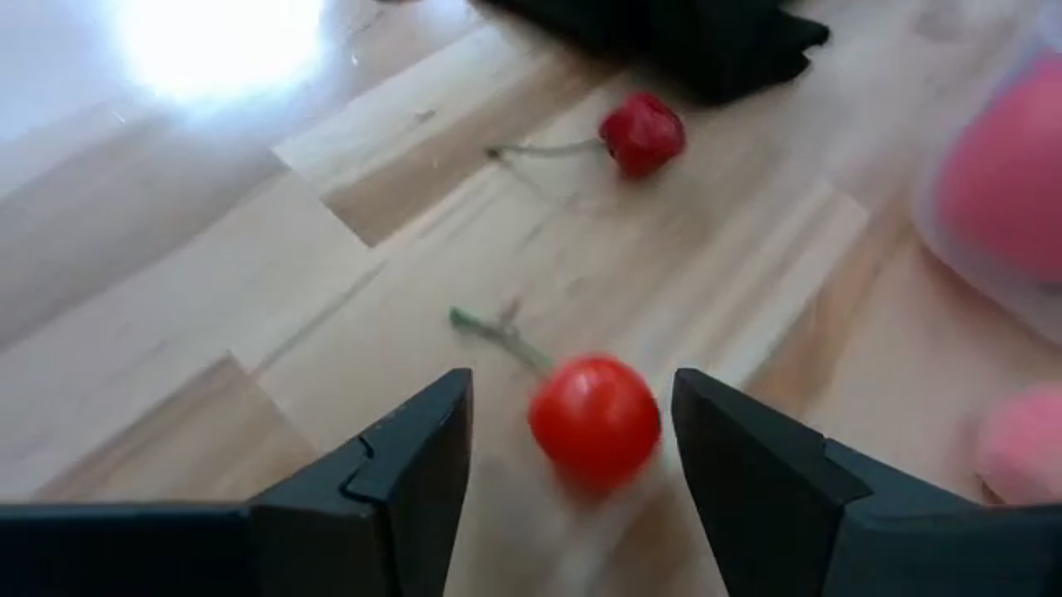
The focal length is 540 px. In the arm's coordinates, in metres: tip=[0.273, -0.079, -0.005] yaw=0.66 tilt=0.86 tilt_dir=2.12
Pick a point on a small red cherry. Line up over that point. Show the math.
Small red cherry: at (596, 420)
Going straight down, the gripper lands at: (584, 397)
Error right in the image ~ 0.001 m
Error up in the image ~ -0.007 m
Image right, in the arm's axes = (cos(yaw), sin(yaw)) = (cos(0.66), sin(0.66)) = (0.790, 0.613)
Image up, in the arm's axes = (-sin(yaw), cos(yaw)) = (-0.613, 0.790)
Move = error right * image right + error up * image up = 0.001 * (0.790, 0.613) + (-0.007) * (-0.613, 0.790) = (0.005, -0.005) m
Target = tip + move = (0.273, -0.079) + (0.005, -0.005) = (0.278, -0.084) m
Distance to move = sqrt(0.005**2 + (-0.005)**2) = 0.007 m
Lined up to begin with (within 0.02 m)? 0.007 < 0.02, so yes
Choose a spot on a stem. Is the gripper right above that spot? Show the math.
Stem: at (495, 334)
Going straight down, the gripper lands at: (584, 397)
Error right in the image ~ -0.018 m
Error up in the image ~ 0.016 m
Image right, in the arm's axes = (cos(yaw), sin(yaw)) = (cos(0.66), sin(0.66)) = (0.790, 0.613)
Image up, in the arm's axes = (-sin(yaw), cos(yaw)) = (-0.613, 0.790)
Move = error right * image right + error up * image up = -0.018 * (0.790, 0.613) + 0.016 * (-0.613, 0.790) = (-0.024, 0.002) m
Target = tip + move = (0.273, -0.079) + (-0.024, 0.002) = (0.249, -0.077) m
Distance to move = sqrt((-0.024)**2 + 0.002**2) = 0.024 m
Lined up (within 0.02 m)? 0.024 >= 0.02, so no
